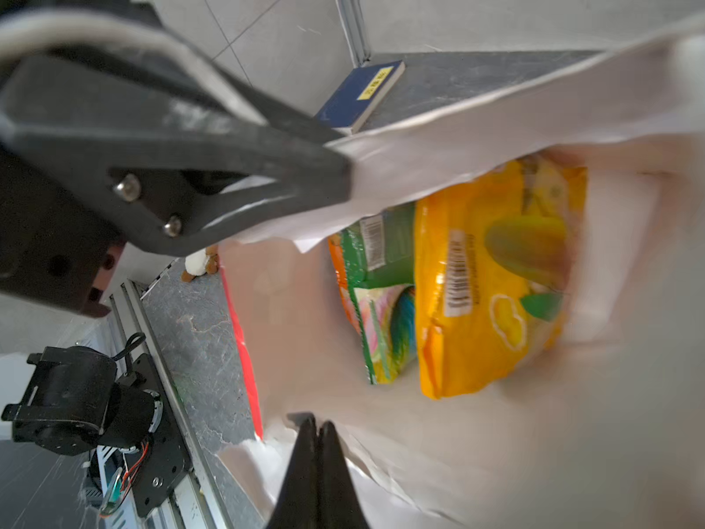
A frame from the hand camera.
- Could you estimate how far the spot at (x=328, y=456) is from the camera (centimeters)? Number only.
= 7.7
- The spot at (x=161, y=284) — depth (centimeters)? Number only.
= 51.2
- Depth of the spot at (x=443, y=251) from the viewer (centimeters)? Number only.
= 17.2
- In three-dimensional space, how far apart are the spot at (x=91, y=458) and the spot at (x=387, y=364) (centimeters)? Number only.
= 43.2
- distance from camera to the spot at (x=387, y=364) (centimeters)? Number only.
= 22.9
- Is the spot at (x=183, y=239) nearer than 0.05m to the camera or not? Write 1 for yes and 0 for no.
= 0
